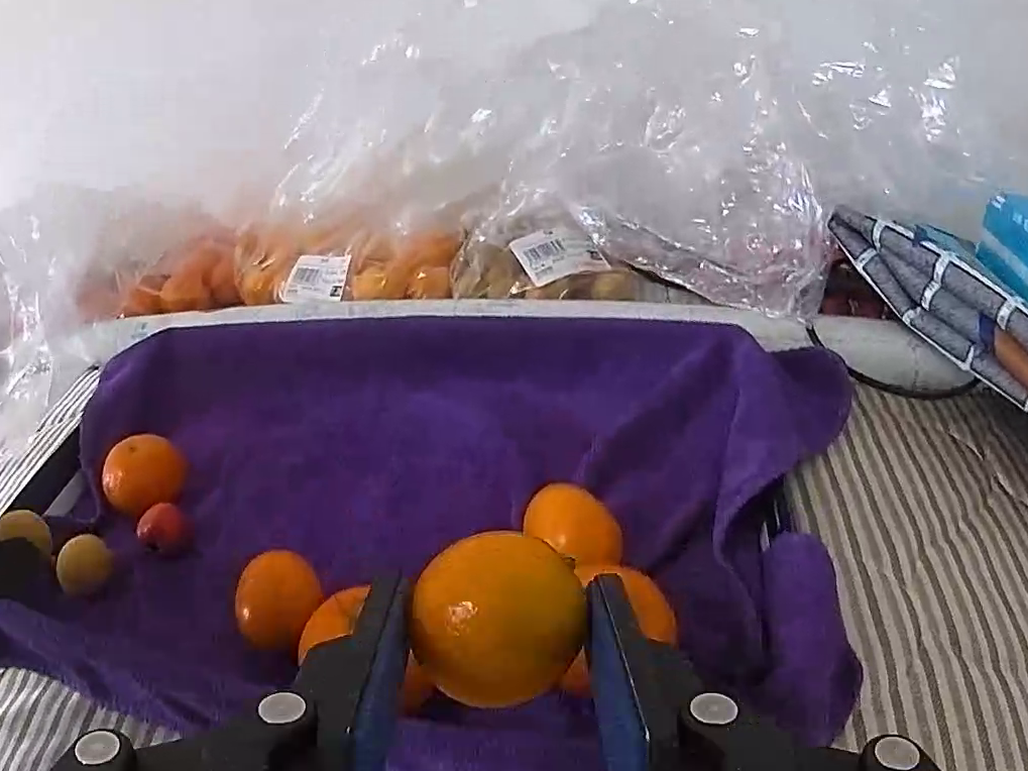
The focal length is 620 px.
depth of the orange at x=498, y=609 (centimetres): 10
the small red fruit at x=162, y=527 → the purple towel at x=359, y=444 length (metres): 0.10
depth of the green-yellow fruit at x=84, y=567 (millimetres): 211
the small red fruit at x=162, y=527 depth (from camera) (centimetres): 23
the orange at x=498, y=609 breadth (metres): 0.03
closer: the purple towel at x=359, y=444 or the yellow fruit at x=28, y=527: yellow fruit
